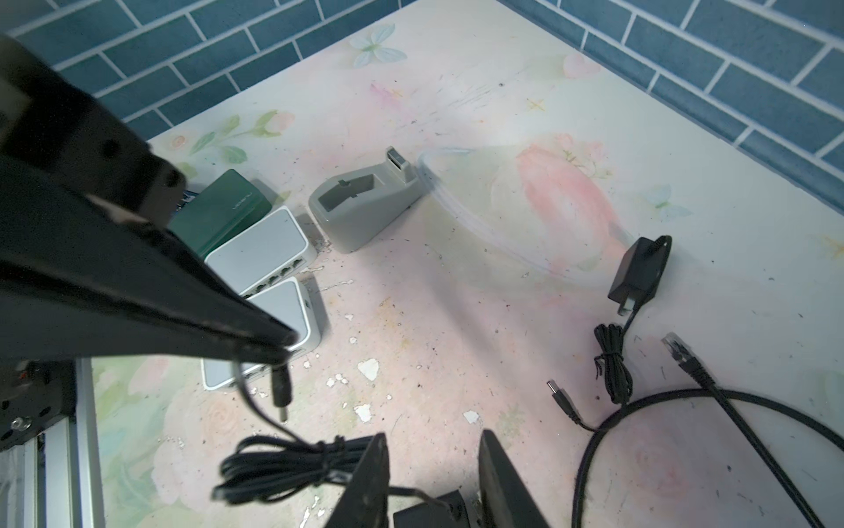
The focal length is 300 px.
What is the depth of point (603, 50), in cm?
44.1
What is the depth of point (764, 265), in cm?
28.0
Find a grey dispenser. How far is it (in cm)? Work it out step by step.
Position in the image: (365, 201)
Opposite edges: (321, 233), (406, 161)
Size in the image = sqrt((406 - 321)^2 + (233 - 161)^2) = 111 px
Actual size: about 11.5 cm
Distance from the camera = focal length * actual size / size in the image = 300 * 11.5 / 111 = 31.1 cm
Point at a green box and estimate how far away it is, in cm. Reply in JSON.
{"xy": [223, 205], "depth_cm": 34.8}
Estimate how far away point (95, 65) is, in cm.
41.8
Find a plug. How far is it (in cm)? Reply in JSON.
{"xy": [280, 388], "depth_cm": 12.7}
